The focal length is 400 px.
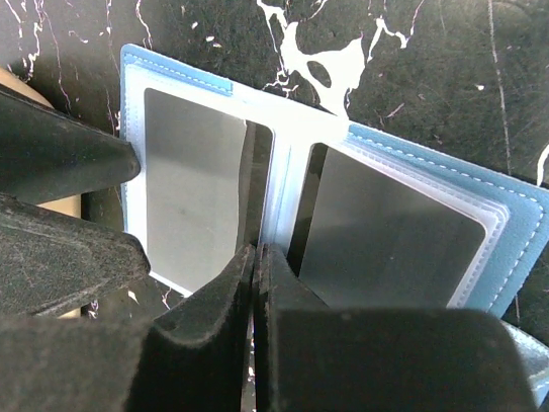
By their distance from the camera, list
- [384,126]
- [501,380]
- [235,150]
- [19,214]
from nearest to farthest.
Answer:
[501,380] < [19,214] < [384,126] < [235,150]

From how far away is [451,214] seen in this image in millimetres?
107

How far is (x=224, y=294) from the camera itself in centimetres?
9.3

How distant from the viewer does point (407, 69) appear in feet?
0.34

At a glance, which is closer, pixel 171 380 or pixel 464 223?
pixel 171 380

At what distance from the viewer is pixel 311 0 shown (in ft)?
0.37

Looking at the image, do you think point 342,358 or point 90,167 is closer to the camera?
point 342,358

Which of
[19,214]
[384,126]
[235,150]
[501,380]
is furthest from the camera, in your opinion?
[235,150]

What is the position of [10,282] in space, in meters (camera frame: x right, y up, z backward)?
(-0.061, -0.018, -0.091)

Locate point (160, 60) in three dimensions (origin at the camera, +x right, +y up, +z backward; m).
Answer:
(-0.043, 0.055, -0.150)

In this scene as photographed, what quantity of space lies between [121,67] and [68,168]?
1.86 inches

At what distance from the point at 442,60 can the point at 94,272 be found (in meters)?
0.10

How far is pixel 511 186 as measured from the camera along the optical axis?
100 mm

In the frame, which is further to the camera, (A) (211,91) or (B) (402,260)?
(A) (211,91)

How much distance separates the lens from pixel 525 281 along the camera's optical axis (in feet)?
0.35

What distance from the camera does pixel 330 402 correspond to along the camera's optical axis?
3.3cm

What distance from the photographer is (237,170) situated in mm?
142

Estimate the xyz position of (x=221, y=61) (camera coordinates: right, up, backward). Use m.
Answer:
(-0.018, 0.049, -0.136)

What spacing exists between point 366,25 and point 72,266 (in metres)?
0.10

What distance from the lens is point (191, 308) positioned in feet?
0.27

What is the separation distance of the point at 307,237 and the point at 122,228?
0.12 metres

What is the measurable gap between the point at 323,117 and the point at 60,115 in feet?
0.31

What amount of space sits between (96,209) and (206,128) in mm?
105
